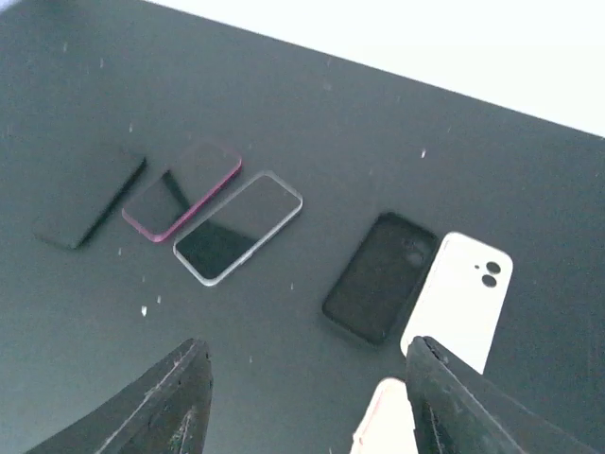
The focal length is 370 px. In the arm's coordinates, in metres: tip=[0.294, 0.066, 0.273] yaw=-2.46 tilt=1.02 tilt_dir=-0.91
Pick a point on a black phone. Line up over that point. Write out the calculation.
Black phone: pixel (372, 295)
Spot straight below the gripper: (302, 429)
Offset right in the picture ≈ 0.073 m
Offset up in the picture ≈ 0.121 m
Picture right, in the arm's axes = (cos(yaw), sin(yaw)) = (cos(-2.46), sin(-2.46)) = (-0.777, -0.630)
Picture up, in the arm's axes = (-sin(yaw), cos(yaw)) = (0.630, -0.777)
Move = offset right · picture right + offset up · picture up = 0.073 · (-0.777, -0.630) + 0.121 · (0.630, -0.777) = (0.020, -0.140) m
Target = tip + move = (0.294, 0.066) + (0.020, -0.140) = (0.314, -0.074) m
Distance to move = √(0.020² + (-0.140)²) = 0.141 m
Lined up before the move (within 0.02 m)? 0.141 ≥ 0.02, so no
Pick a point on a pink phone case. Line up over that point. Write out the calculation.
Pink phone case: pixel (154, 236)
Spot straight below the gripper: (302, 429)
Offset right in the picture ≈ -0.165 m
Offset up in the picture ≈ 0.190 m
Picture right, in the arm's axes = (cos(yaw), sin(yaw)) = (cos(-2.46), sin(-2.46)) = (-0.777, -0.630)
Picture up, in the arm's axes = (-sin(yaw), cos(yaw)) = (0.630, -0.777)
Move = offset right · picture right + offset up · picture up = -0.165 · (-0.777, -0.630) + 0.190 · (0.630, -0.777) = (0.248, -0.044) m
Target = tip + move = (0.294, 0.066) + (0.248, -0.044) = (0.542, 0.022) m
Distance to move = √(0.248² + (-0.044)²) = 0.252 m
Lined up before the move (within 0.02 m)? 0.252 ≥ 0.02, so no
